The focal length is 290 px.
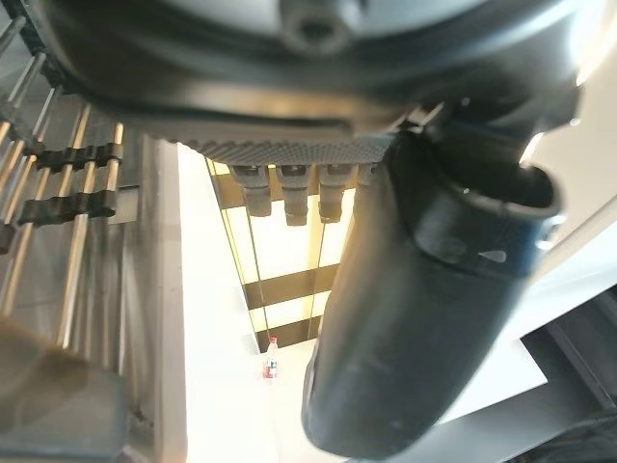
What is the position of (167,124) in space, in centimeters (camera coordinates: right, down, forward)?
(-2.9, -2.2, 5.5)

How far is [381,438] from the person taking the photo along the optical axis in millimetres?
85

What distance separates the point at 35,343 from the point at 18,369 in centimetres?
1.4

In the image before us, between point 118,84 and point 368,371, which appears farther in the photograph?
point 368,371

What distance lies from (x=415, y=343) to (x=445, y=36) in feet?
0.180

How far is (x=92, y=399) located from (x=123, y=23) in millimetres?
136

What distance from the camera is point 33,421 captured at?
0.083 meters

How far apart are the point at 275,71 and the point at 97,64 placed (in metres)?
0.027

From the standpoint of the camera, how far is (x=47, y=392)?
9.3cm

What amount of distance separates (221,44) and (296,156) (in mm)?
38

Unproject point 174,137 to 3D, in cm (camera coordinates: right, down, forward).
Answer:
(-3.1, -2.2, 6.1)

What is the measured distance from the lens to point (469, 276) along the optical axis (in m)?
0.052

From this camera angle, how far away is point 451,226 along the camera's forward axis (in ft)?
0.163

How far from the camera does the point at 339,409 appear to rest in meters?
0.084

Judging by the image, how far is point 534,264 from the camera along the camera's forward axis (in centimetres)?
5.2

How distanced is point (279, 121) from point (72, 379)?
0.408 ft

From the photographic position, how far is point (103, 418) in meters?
0.121

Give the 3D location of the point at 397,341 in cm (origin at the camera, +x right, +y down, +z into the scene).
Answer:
(1.6, 2.1, 6.3)

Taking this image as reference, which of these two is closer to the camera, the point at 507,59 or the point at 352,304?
the point at 507,59

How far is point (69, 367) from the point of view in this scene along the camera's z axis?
10.8 centimetres

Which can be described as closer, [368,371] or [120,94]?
[120,94]
